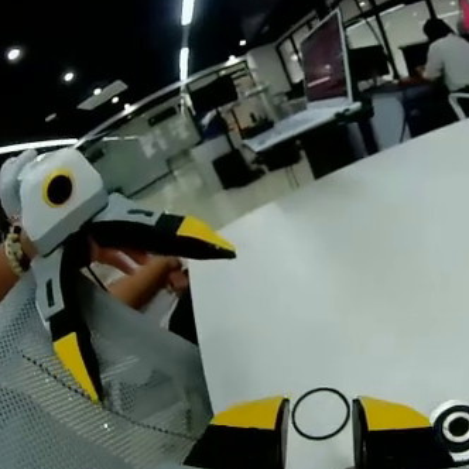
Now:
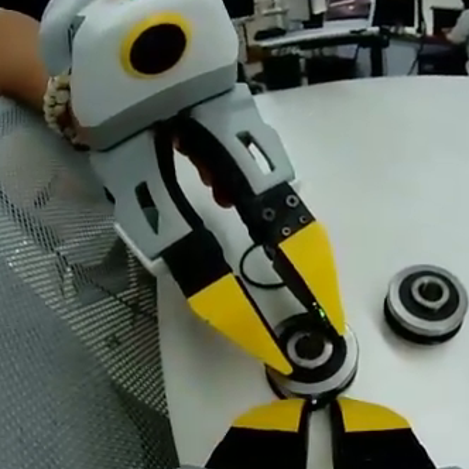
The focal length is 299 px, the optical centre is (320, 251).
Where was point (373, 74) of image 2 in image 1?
[365, 147]
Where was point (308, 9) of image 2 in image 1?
[287, 79]
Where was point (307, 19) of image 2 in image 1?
[289, 89]
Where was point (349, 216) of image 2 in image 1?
[379, 351]
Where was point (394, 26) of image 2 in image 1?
[371, 78]
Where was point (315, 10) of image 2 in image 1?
[294, 79]
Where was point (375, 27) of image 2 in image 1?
[355, 101]
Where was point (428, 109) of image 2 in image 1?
[429, 185]
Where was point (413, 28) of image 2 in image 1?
[389, 76]
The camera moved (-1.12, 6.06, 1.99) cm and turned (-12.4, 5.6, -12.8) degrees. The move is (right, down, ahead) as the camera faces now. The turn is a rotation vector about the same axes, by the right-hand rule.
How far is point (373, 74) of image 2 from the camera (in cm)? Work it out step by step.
Same point in image 1: (365, 147)
Lens distortion: too large to triangulate
Estimated depth ≈ 71.3 cm
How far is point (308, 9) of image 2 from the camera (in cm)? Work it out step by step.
Same point in image 1: (287, 79)
Lens distortion: too large to triangulate
Estimated depth ≈ 410.2 cm
